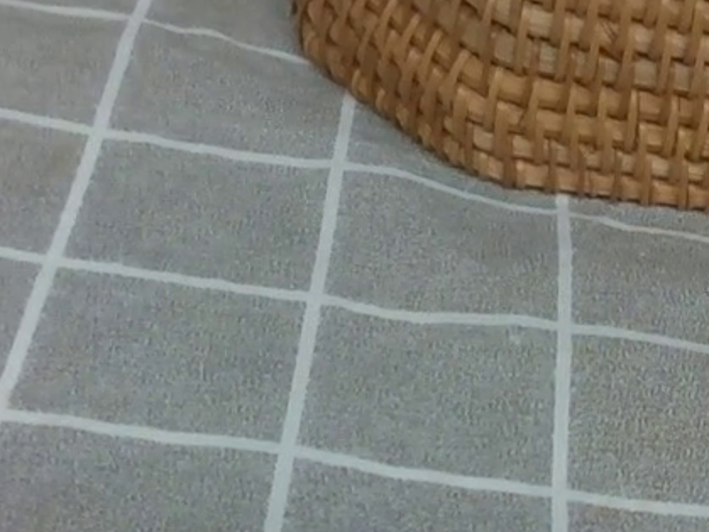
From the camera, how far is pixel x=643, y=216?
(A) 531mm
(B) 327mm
B
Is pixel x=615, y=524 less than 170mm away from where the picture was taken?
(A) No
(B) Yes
A
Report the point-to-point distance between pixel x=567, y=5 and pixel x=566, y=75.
16mm.
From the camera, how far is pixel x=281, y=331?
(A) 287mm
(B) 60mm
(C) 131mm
A
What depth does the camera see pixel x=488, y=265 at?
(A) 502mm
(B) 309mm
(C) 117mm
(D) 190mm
B
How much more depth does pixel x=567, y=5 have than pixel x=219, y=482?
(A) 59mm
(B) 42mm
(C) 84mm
B
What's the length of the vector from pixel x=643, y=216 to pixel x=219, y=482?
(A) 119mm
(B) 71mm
A
